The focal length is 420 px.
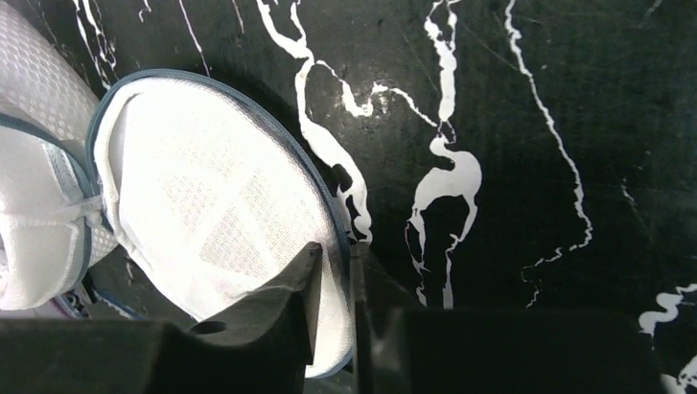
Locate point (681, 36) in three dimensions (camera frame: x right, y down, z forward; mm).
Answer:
(62, -30, 76)

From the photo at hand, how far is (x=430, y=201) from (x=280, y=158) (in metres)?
0.054

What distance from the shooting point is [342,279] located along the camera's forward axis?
0.154m

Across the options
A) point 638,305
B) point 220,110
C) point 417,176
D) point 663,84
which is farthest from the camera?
point 220,110

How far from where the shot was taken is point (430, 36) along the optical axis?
104 millimetres

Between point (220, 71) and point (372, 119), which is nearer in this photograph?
point (372, 119)

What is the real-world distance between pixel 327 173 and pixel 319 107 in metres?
0.024

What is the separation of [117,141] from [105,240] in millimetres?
79

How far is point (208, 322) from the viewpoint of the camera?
7.6cm

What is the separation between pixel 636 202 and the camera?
0.091 m

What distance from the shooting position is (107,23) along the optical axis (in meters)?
0.193

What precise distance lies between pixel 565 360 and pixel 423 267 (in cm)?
10.7

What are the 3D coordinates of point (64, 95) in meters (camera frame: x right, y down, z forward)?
(-0.133, -0.047, 0.195)

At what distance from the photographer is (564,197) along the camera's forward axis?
0.100m

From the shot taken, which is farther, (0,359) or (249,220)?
(249,220)

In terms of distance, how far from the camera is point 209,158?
16.3 cm

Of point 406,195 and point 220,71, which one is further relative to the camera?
point 220,71

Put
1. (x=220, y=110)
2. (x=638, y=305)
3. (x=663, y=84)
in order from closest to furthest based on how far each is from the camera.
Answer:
(x=663, y=84)
(x=638, y=305)
(x=220, y=110)

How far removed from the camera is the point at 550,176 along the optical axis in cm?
10.0

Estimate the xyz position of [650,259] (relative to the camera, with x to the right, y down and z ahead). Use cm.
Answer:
(7.0, 1.4, 9.4)

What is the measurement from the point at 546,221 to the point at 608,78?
3.7cm

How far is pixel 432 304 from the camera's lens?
14.2cm

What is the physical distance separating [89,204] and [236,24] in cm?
12.6
